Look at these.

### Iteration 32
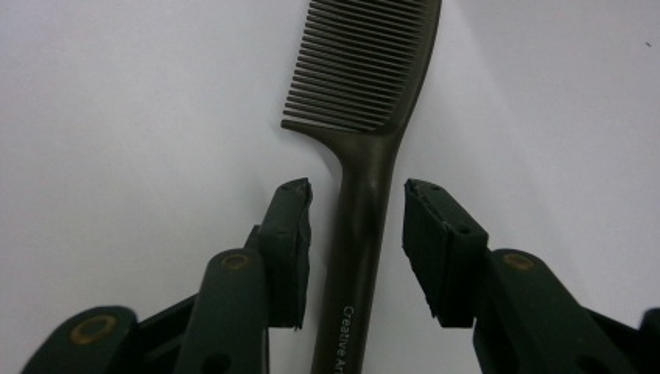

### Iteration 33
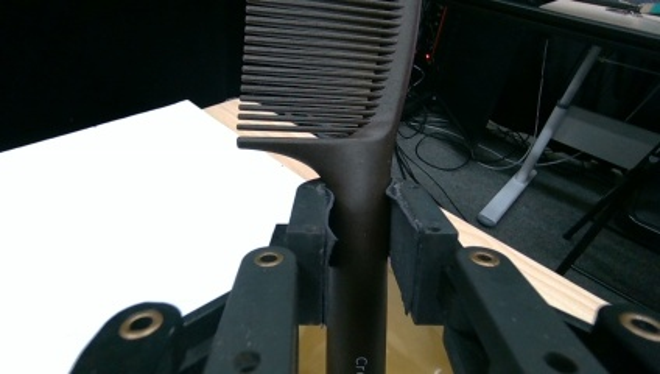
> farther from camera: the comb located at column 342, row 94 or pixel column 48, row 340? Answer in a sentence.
Of the comb located at column 342, row 94 and pixel column 48, row 340, the one sitting further away is pixel column 48, row 340.
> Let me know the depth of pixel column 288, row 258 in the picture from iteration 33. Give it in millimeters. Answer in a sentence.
The camera is separated from pixel column 288, row 258 in the picture from iteration 33 by 70 mm.
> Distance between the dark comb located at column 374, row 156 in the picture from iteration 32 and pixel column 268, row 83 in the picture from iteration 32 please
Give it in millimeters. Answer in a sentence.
The straight-line distance between the dark comb located at column 374, row 156 in the picture from iteration 32 and pixel column 268, row 83 in the picture from iteration 32 is 49 mm.
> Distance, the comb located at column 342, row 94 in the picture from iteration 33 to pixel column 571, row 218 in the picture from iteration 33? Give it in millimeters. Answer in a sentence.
Measured in 3D, the distance from the comb located at column 342, row 94 in the picture from iteration 33 to pixel column 571, row 218 in the picture from iteration 33 is 1654 mm.
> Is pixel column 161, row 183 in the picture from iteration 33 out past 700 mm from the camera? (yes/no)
No.
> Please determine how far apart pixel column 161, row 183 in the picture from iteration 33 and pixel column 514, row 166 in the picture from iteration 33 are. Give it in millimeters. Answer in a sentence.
The distance of pixel column 161, row 183 in the picture from iteration 33 from pixel column 514, row 166 in the picture from iteration 33 is about 1698 mm.
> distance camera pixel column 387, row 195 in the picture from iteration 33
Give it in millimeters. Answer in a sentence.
Measured from the camera, pixel column 387, row 195 in the picture from iteration 33 is 97 mm away.
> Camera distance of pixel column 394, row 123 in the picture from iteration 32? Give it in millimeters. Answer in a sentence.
The distance between the lens and pixel column 394, row 123 in the picture from iteration 32 is 128 mm.
